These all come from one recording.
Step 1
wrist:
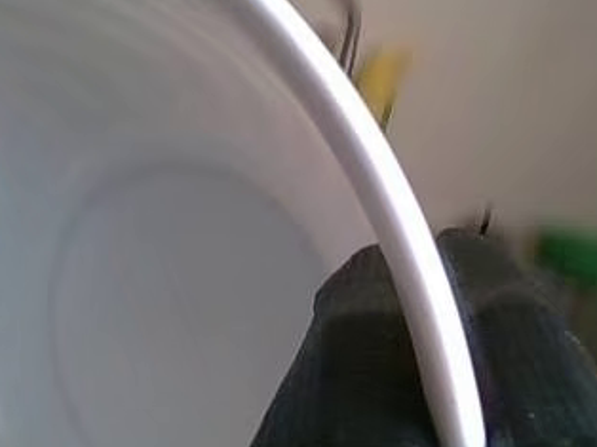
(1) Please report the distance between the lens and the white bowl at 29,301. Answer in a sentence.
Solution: The depth of the white bowl at 29,301 is 13.6cm.
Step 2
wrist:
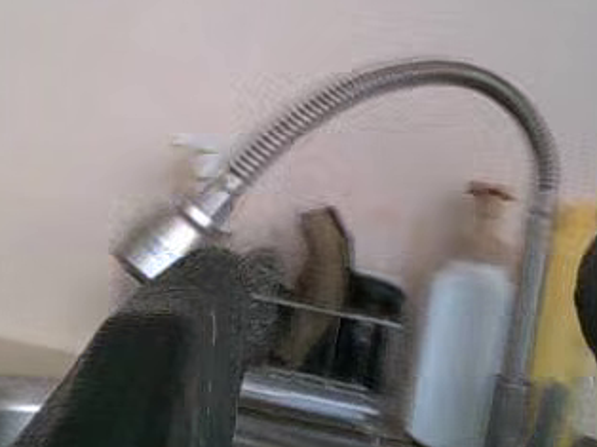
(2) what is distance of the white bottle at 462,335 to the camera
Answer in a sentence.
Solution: The camera is separated from the white bottle at 462,335 by 52.8cm.
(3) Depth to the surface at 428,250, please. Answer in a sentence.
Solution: The distance between the lens and the surface at 428,250 is 59.1cm.
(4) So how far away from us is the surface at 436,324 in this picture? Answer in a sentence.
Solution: The range from the camera to the surface at 436,324 is 53.5cm.
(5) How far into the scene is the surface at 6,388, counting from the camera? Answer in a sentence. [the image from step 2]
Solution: Looking through the camera, the surface at 6,388 is about 51.8cm away.
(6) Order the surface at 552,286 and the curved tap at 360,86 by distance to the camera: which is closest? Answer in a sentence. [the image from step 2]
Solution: Between the surface at 552,286 and the curved tap at 360,86, the lens is nearest to the curved tap at 360,86.
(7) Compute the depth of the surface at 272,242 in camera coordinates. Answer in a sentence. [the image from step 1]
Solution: The z-distance from the camera to the surface at 272,242 is 11.4cm.
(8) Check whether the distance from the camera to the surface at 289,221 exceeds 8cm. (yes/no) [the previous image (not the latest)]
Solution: yes
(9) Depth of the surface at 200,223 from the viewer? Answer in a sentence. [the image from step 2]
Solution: The camera sees the surface at 200,223 at a depth of 36.6cm.
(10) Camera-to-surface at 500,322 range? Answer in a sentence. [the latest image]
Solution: The surface at 500,322 is at a depth of 52.2cm.
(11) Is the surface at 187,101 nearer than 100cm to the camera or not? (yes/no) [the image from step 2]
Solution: yes
